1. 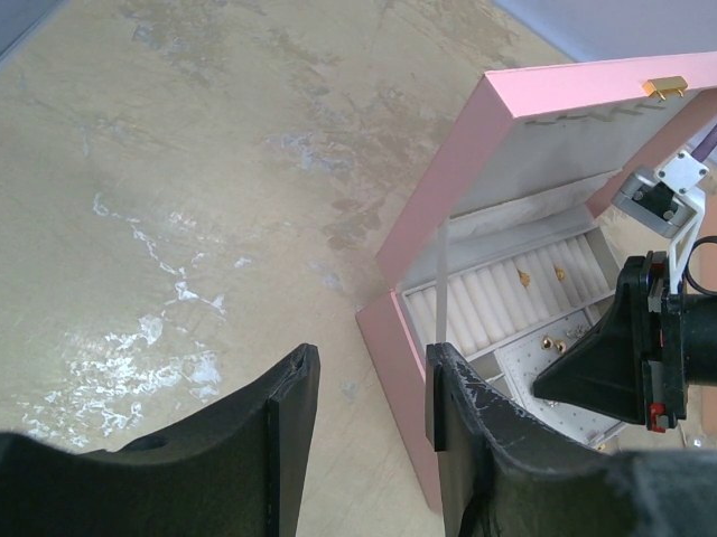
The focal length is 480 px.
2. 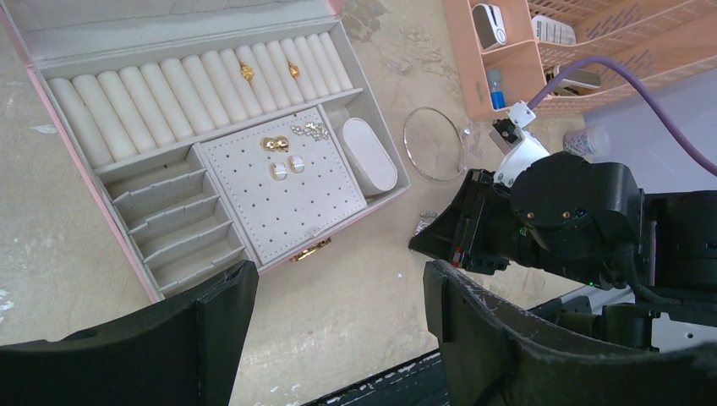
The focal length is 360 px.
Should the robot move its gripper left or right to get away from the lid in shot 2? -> right
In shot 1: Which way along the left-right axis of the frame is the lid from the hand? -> right
